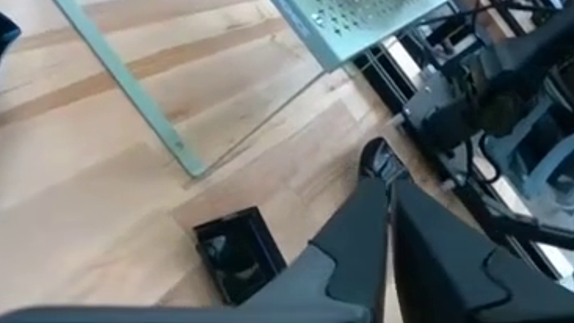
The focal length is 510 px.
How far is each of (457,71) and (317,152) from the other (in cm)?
41.0

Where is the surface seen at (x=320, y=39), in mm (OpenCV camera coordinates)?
(20, -72, 295)

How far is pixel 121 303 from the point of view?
1.012 ft

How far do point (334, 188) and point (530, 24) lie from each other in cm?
150.6

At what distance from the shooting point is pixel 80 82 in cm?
36.5

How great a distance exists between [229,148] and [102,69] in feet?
0.368

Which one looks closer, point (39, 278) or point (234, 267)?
point (39, 278)

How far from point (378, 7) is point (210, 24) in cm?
18.1

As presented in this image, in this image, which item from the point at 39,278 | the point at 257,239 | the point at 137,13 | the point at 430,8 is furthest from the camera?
the point at 430,8

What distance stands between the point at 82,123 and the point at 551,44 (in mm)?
488

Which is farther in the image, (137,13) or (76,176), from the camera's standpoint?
(137,13)

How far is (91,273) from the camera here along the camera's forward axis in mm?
306

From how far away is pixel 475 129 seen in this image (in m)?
0.622

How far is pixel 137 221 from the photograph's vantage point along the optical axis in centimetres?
34.0

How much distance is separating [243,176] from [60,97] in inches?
5.71

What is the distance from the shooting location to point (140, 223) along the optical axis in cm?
34.1

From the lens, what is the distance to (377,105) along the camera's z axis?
64.2cm

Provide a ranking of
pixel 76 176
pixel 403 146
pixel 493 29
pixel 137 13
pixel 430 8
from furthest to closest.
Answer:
pixel 493 29 > pixel 403 146 > pixel 430 8 > pixel 137 13 > pixel 76 176

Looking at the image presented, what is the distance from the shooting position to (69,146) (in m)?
0.335

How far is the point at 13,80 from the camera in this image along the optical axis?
33.2 centimetres

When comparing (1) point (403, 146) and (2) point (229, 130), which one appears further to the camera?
(1) point (403, 146)

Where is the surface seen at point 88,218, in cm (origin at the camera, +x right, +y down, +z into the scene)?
(-11.6, 3.3, 32.0)

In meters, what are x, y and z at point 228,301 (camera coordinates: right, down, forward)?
(-0.037, 0.091, 0.349)
